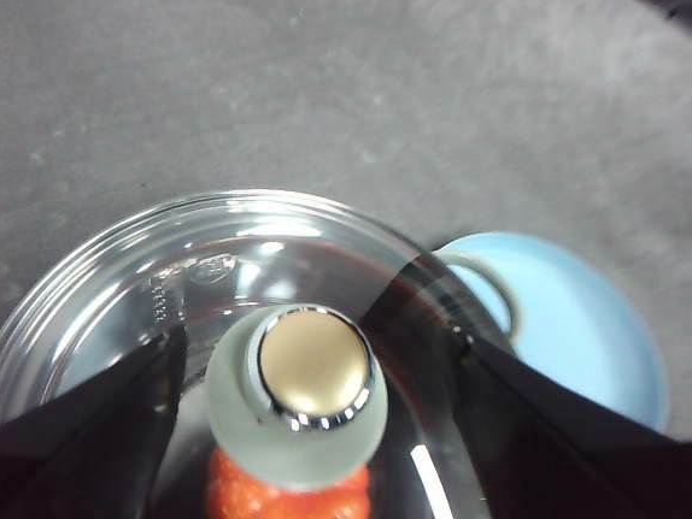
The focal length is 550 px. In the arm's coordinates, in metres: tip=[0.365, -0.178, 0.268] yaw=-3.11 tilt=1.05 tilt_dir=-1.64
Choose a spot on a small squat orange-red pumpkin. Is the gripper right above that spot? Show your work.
Small squat orange-red pumpkin: at (238, 495)
Where the gripper would land: (283, 433)
Gap right in the image ~ -0.012 m
Gap up in the image ~ -0.005 m
Image right, in the arm's axes = (cos(yaw), sin(yaw)) = (cos(-3.11), sin(-3.11)) = (-1.000, -0.032)
Image up, in the arm's axes = (-sin(yaw), cos(yaw)) = (0.032, -1.000)
Move = gap right * image right + gap up * image up = -0.012 * (-1.000, -0.032) + (-0.005) * (0.032, -1.000) = (0.012, 0.005) m
Goal = tip + move = (0.365, -0.178) + (0.012, 0.005) = (0.377, -0.173) m
Length of the move = sqrt(0.012**2 + 0.005**2) = 0.013 m
Lined up (within 0.02 m)? 0.013 < 0.02, so yes
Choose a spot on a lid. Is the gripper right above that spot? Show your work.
Lid: at (328, 313)
Where the gripper would land: (283, 433)
Gap right in the image ~ 0.014 m
Gap up in the image ~ 0.042 m
Image right, in the arm's axes = (cos(yaw), sin(yaw)) = (cos(-3.11), sin(-3.11)) = (-1.000, -0.032)
Image up, in the arm's axes = (-sin(yaw), cos(yaw)) = (0.032, -1.000)
Move = gap right * image right + gap up * image up = 0.014 * (-1.000, -0.032) + 0.042 * (0.032, -1.000) = (-0.013, -0.042) m
Goal = tip + move = (0.365, -0.178) + (-0.013, -0.042) = (0.352, -0.220) m
Length of the move = sqrt((-0.013)**2 + (-0.042)**2) = 0.044 m
Lined up (within 0.02 m)? 0.044 >= 0.02, so no
